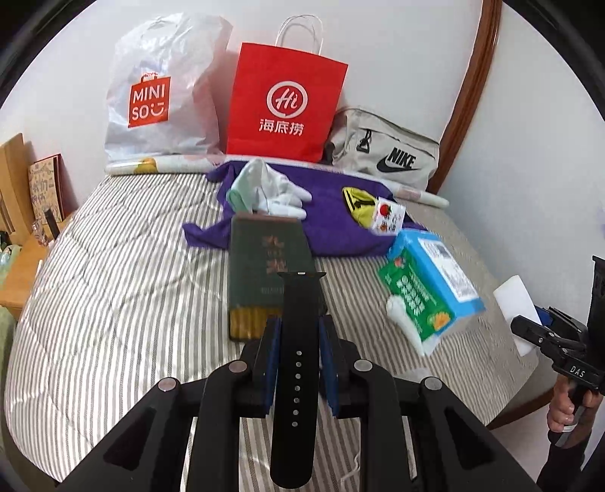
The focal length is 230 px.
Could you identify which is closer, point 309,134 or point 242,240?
point 242,240

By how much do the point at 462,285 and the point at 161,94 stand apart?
1.860 ft

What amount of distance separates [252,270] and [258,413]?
133mm

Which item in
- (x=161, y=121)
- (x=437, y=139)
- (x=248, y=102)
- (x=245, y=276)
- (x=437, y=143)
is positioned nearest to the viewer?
(x=245, y=276)

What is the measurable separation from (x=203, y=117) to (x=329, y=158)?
0.34m

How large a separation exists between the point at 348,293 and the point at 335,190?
0.824 ft

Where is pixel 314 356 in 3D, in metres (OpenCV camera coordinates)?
(0.008, 0.046, 0.108)

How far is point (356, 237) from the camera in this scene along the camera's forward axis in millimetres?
308

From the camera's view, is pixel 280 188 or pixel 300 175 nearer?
pixel 280 188

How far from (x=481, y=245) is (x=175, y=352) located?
831 mm

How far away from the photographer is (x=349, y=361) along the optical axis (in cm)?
8.1

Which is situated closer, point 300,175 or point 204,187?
point 204,187

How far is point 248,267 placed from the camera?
190 mm

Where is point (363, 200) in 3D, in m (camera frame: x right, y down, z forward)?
(0.128, -0.125, 0.437)

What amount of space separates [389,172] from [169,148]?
503mm

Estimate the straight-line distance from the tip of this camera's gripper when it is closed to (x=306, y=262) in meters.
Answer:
0.09

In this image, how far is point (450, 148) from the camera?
631 mm

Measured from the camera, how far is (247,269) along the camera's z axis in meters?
0.19

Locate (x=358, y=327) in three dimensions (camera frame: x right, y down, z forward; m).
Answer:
(0.067, 0.073, 0.249)

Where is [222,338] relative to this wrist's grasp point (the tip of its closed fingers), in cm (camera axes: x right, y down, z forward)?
(-7.1, 3.6, 7.3)

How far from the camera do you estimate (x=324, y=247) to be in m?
0.30

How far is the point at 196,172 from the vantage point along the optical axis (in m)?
0.39

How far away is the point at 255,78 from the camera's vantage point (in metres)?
0.35

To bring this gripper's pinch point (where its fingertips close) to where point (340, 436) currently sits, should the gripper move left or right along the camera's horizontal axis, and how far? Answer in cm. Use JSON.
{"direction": "right", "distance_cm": 3.7}

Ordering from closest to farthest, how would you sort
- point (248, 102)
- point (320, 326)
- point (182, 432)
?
point (182, 432)
point (320, 326)
point (248, 102)

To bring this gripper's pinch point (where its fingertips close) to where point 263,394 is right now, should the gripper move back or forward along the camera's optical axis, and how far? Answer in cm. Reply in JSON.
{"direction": "back", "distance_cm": 6.2}

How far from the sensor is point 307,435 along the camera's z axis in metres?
0.08
